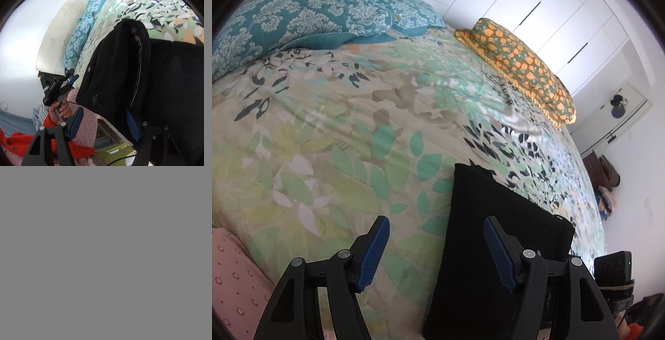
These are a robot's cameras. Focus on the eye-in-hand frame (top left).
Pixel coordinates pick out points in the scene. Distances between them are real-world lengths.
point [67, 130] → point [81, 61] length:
60.5 centimetres
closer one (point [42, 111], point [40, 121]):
Point [40, 121]
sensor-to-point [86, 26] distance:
56.5 centimetres
